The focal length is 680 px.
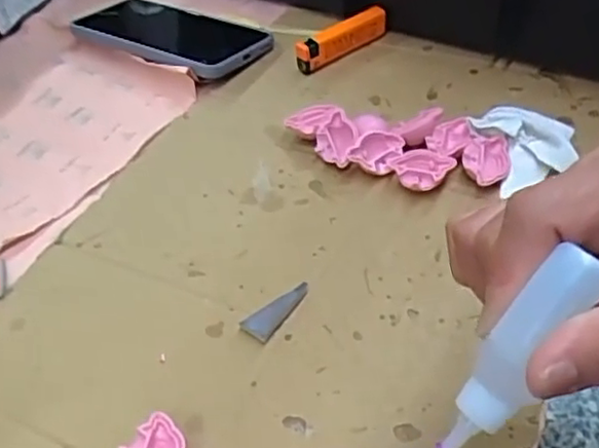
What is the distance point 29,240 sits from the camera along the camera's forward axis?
1.339ft

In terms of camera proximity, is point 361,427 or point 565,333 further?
point 361,427

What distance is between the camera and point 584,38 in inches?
18.14

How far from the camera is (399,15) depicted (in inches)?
20.66

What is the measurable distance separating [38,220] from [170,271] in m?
0.101

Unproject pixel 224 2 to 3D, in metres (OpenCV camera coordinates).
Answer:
(-0.065, -0.193, 0.595)

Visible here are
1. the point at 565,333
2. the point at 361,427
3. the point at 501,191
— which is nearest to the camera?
the point at 565,333

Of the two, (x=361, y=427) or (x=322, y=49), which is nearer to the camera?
(x=361, y=427)

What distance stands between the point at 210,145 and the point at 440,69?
0.599 feet

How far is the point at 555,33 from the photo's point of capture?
1.533 ft

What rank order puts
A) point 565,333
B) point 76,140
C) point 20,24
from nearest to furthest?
point 565,333, point 76,140, point 20,24

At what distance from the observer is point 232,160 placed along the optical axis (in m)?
0.441

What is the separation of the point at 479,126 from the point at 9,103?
0.345 meters

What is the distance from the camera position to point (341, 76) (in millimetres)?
508

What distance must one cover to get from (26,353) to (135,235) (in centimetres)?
9.2

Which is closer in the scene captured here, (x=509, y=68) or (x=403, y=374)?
(x=403, y=374)

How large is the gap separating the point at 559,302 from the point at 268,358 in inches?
6.78

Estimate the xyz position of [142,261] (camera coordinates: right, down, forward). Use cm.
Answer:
(-9.0, 2.2, 39.0)

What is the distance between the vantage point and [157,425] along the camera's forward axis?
0.301 metres

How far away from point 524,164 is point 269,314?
7.47 inches

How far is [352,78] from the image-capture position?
50.4cm

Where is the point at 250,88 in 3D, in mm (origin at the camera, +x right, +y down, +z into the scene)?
(-36, -98, 492)

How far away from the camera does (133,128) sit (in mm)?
476
